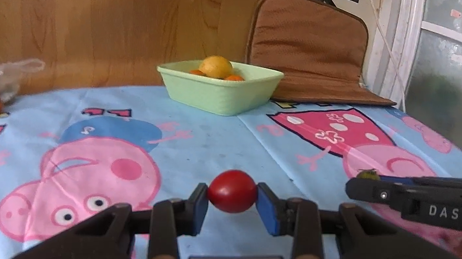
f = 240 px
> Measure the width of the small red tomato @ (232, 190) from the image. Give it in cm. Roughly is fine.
3 cm.
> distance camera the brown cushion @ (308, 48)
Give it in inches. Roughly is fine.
22 in.
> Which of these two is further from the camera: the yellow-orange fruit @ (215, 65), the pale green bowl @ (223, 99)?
The yellow-orange fruit.
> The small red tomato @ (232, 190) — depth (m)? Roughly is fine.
0.14 m.
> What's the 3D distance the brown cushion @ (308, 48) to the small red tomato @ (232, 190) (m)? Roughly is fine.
0.52 m.
